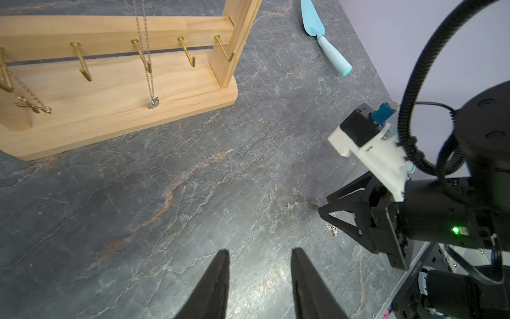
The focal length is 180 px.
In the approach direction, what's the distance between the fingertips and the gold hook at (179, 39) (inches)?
Approximately 5.7 in.
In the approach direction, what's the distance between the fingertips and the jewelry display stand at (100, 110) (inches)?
Approximately 5.2 in.
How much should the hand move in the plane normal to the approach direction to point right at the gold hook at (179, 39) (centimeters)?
Move 7.6 cm to the left and 10.6 cm up.
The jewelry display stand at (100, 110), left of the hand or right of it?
Left!
